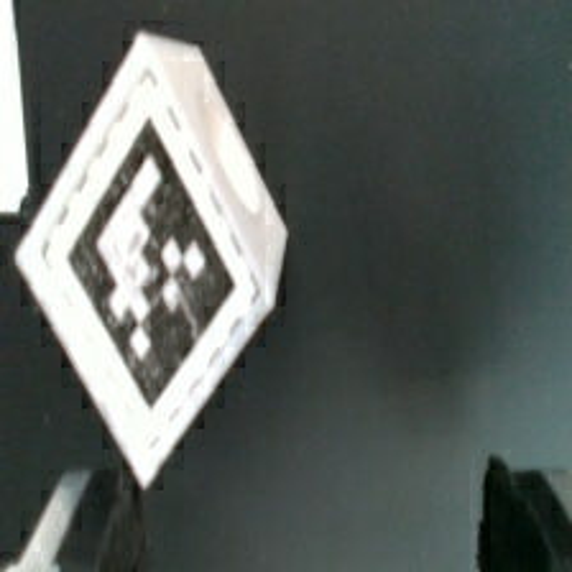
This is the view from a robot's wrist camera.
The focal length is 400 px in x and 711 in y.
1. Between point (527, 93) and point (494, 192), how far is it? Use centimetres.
1.3 cm
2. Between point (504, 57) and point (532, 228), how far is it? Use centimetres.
2.2 cm
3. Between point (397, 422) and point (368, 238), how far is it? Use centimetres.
2.7 cm
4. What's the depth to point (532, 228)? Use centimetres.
9.0 cm
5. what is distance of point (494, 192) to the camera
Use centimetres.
9.0 cm
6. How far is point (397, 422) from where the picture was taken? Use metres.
0.100 m
